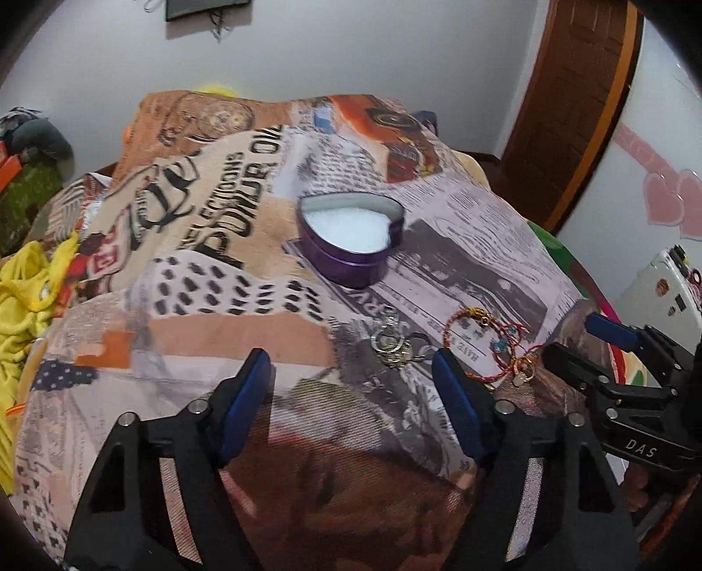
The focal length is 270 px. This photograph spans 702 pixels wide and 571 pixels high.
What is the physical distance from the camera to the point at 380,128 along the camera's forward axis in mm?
575

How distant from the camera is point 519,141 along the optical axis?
1566 mm

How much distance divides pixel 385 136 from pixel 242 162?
378 millimetres

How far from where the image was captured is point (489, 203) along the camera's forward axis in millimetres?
335

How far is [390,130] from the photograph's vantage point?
1.880 feet

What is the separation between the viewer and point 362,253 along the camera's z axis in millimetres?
200

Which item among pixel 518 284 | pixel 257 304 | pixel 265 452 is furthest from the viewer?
pixel 518 284

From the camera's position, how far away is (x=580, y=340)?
0.615 ft

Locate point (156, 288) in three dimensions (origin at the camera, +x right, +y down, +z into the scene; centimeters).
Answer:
(-12.8, 0.4, 14.3)

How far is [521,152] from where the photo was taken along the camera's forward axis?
1586 millimetres

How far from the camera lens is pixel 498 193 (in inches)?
64.20

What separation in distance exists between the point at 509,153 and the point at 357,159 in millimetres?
2037

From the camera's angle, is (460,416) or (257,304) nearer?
(460,416)

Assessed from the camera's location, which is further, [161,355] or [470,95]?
[470,95]

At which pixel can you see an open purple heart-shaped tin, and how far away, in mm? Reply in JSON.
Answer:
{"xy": [351, 235], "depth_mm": 218}

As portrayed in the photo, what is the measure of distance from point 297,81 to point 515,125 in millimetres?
1627

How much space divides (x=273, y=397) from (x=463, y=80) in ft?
6.388

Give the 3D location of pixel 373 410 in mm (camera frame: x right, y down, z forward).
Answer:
(11, 66, 129)
